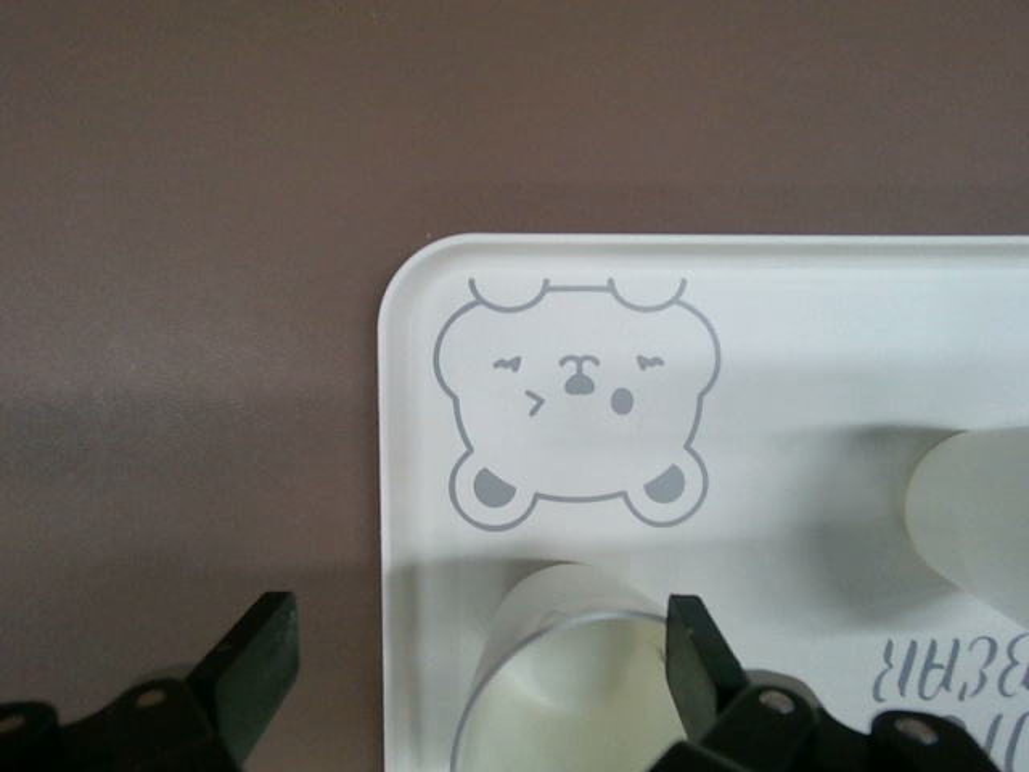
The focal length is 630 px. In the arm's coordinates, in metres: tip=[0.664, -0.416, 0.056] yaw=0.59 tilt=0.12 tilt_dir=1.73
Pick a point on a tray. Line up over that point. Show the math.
Tray: at (684, 414)
Where the gripper would land: (483, 570)
Error right in the picture ≈ 0.074 m
Error up in the picture ≈ 0.054 m
Picture right, in the arm's axes = (cos(yaw), sin(yaw)) = (cos(0.59), sin(0.59)) = (0.831, 0.556)
Picture up, in the arm's axes = (-sin(yaw), cos(yaw)) = (-0.556, 0.831)
Move = error right × picture right + error up × picture up = 0.074 × (0.831, 0.556) + 0.054 × (-0.556, 0.831) = (0.031, 0.086) m
New position = tip + move = (0.664, -0.416) + (0.031, 0.086) = (0.695, -0.330) m
Length of the move = √(0.031² + 0.086²) = 0.091 m
Lined up already (within 0.02 m)? 0.091 ≥ 0.02, so no
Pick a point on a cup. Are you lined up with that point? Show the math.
Cup: at (967, 507)
Where the gripper would land: (483, 570)
Error right in the picture ≈ 0.156 m
Error up in the picture ≈ 0.023 m
Picture right, in the arm's axes = (cos(yaw), sin(yaw)) = (cos(0.59), sin(0.59)) = (0.831, 0.556)
Picture up, in the arm's axes = (-sin(yaw), cos(yaw)) = (-0.556, 0.831)
Move = error right × picture right + error up × picture up = 0.156 × (0.831, 0.556) + 0.023 × (-0.556, 0.831) = (0.117, 0.106) m
New position = tip + move = (0.664, -0.416) + (0.117, 0.106) = (0.781, -0.310) m
Length of the move = √(0.117² + 0.106²) = 0.158 m
Lined up (within 0.02 m)? 0.158 ≥ 0.02, so no
